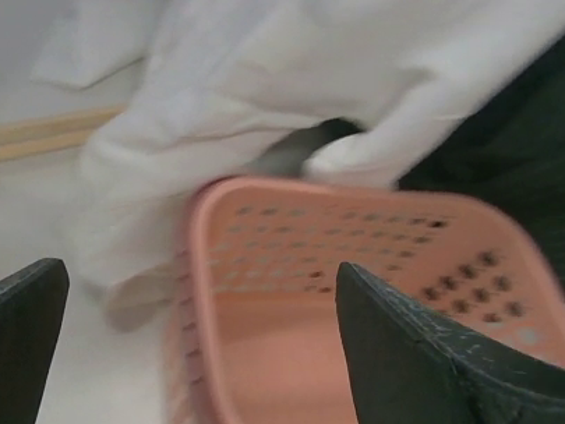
depth reading for the salmon-pink container located at column 201, row 329 (mm): 291
